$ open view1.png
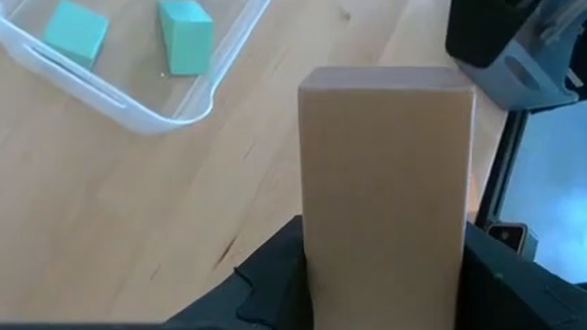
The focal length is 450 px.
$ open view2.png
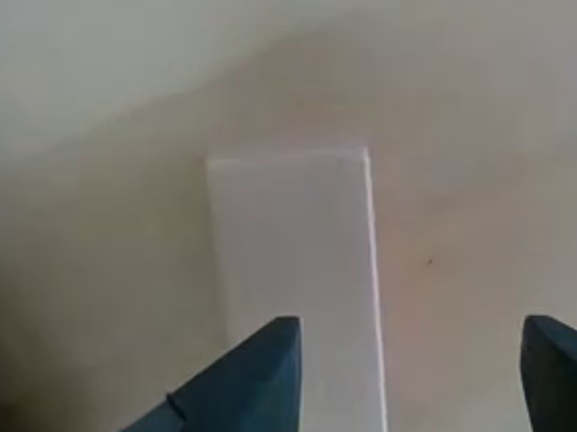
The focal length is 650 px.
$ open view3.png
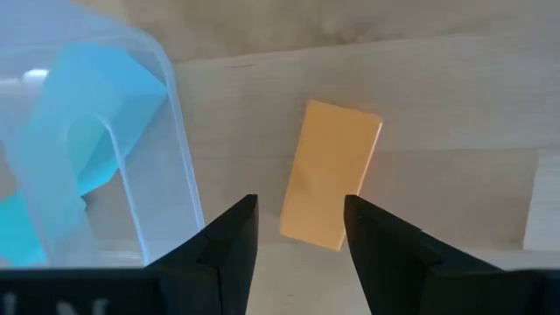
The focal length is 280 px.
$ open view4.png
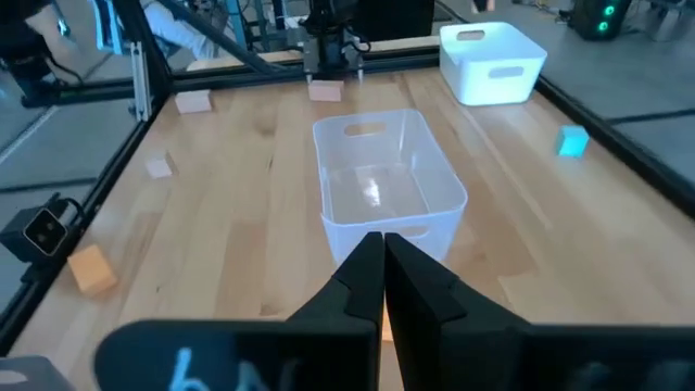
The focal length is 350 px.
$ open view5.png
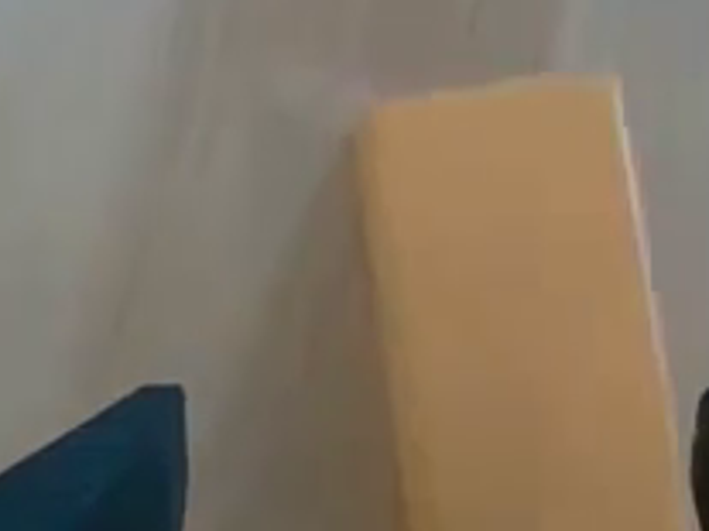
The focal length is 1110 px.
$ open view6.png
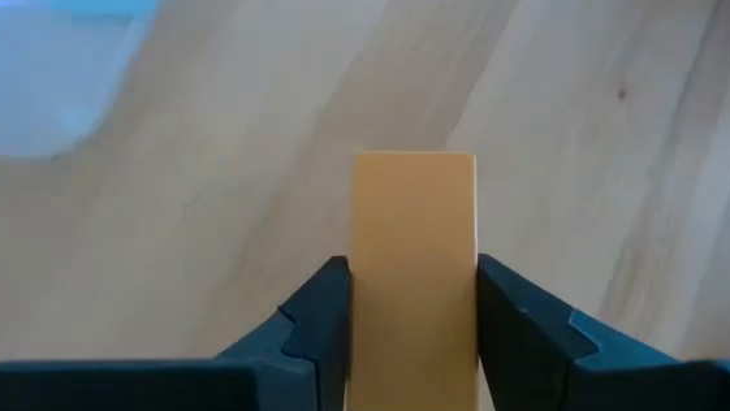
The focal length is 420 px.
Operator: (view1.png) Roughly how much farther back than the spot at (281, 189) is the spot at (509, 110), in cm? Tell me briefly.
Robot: Close to 15.4 cm.
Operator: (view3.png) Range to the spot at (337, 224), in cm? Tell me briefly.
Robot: 12.2 cm or so.
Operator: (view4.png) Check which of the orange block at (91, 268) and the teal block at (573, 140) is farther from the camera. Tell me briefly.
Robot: The farther one is the teal block.
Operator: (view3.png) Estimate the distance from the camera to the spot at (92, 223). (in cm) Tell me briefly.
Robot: About 17.4 cm.
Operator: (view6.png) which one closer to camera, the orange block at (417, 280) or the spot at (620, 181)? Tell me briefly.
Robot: The orange block at (417, 280) is in front.
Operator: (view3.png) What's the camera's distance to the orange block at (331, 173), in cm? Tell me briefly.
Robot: It's 12.0 cm away.
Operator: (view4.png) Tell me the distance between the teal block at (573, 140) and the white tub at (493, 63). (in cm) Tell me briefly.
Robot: They're about 17.9 cm apart.
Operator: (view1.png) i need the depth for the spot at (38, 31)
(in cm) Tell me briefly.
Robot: Close to 30.9 cm.
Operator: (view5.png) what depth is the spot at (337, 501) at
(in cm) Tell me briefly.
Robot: It's 13.9 cm away.
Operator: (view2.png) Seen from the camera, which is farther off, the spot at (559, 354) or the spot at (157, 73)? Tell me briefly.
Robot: The spot at (157, 73), by depth.
